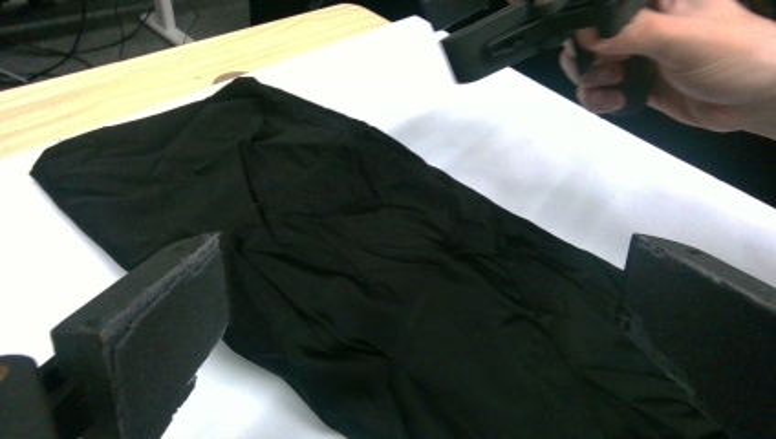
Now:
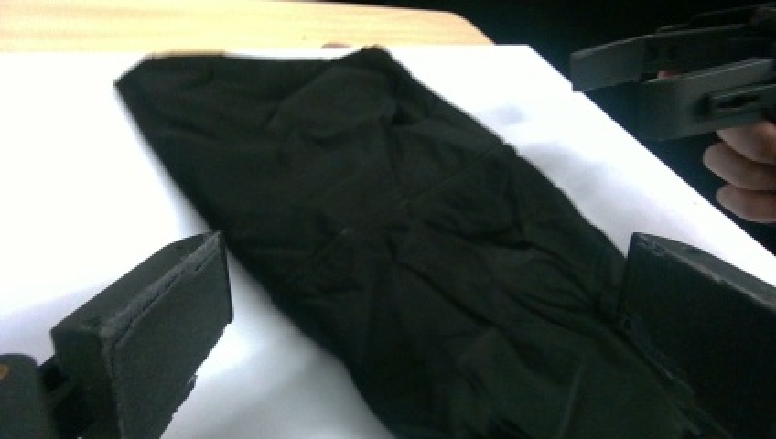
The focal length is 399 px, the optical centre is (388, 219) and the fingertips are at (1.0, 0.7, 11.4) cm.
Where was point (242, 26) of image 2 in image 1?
[137, 85]
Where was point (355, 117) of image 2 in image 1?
[228, 143]
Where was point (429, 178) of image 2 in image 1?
[287, 178]
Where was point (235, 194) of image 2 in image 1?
[132, 232]
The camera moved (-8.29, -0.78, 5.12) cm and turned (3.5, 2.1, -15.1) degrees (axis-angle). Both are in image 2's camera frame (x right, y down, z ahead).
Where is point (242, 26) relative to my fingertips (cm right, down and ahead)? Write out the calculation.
In image 1: (137, 85)
Lens distortion: small
Without the rotation = (137, 85) rotated by (-3.5, -2.1, 15.1) degrees = (163, 47)
Disparity in x = 163 - 242 = -79 px
Pixels from centre = 163 - 388 = -225 px
Depth = (focal length · move right - pixels from centre · move ahead) / disparity = (399 · (-8.29) - (-225) · 5.12) / (-79) = (-3307.71 - (-1152)) / (-79) = -2155.71 / (-79) = 27.3 cm
Right of the camera ≈ -10.1 cm
Down from the camera ≈ -13.4 cm
From the fingertips = (right, down, depth) - fingertips = (-10.1, -13.4, 27.3) - (1.0, 0.7, 11.4) = (-11.1, -14.1, 15.9) cm
If I closed now, would that point be between the fingertips? no
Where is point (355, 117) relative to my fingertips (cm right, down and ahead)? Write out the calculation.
In image 1: (228, 143)
Lens distortion: small
Without the rotation = (228, 143) rotated by (-3.5, -2.1, 15.1) degrees = (235, 126)
Disparity in x = 235 - 355 = -120 px
Pixels from centre = 235 - 388 = -153 px
Depth = (focal length · move right - pixels from centre · move ahead) / disparity = (399 · (-8.29) - (-153) · 5.12) / (-120) = (-3307.71 - (-783.36)) / (-120) = -2524.35 / (-120) = 21.0 cm
Right of the camera = (x - centre x) · depth / focal length = (355 - 388) · 21.0 / 399 = -1.7 cm
Down from the camera = (y - centre y) · depth / focal length = (117 - 219) · 21.0 / 399 = -5.4 cm
From the fingertips = (right, down, depth) - fingertips = (-1.7, -5.4, 21.0) - (1.0, 0.7, 11.4) = (-2.7, -6.1, 9.6) cm
If I closed now, would that point be between the fingertips? no
